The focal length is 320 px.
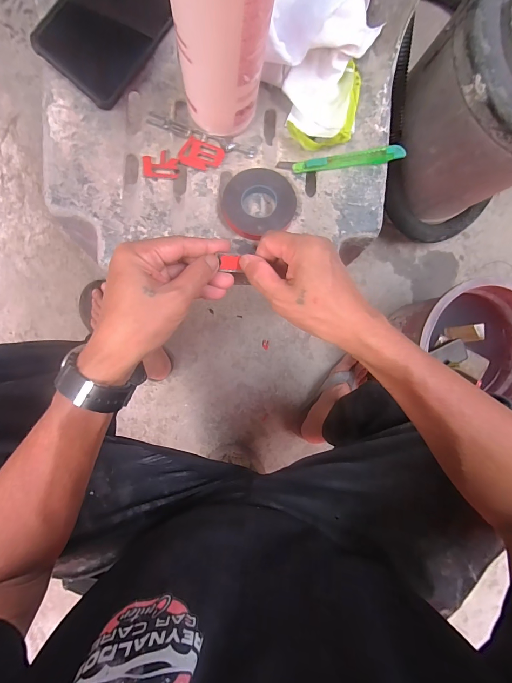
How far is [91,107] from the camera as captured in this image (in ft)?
1.086

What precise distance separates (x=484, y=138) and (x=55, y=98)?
0.548 meters

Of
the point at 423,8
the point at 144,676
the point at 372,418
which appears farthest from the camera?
the point at 423,8

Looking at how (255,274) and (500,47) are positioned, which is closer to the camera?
(255,274)

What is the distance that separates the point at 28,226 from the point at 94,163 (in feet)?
1.572

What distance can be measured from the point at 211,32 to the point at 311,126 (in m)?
0.163

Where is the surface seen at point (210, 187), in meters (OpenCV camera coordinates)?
(-0.052, -0.179, 0.366)

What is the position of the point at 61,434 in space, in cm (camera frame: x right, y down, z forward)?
(-15.2, 7.2, 24.6)

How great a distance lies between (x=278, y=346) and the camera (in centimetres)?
77.2

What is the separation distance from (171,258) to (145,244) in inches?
0.92

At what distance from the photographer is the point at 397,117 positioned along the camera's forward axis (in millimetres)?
555

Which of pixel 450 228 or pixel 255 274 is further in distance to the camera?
pixel 450 228

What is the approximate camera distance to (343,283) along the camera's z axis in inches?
10.19

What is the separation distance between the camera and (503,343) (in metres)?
0.677

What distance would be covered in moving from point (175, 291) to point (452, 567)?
0.395m

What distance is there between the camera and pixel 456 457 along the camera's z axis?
264 mm

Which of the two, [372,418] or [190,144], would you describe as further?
[372,418]

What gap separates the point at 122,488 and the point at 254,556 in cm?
17.5

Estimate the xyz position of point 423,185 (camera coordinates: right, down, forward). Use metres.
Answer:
(0.316, -0.293, 0.594)

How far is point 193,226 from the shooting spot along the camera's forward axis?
1.168 ft

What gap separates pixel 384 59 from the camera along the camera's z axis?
0.354 metres

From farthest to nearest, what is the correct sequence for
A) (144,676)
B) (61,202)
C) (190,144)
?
(190,144), (61,202), (144,676)

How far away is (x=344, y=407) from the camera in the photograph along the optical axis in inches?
22.30
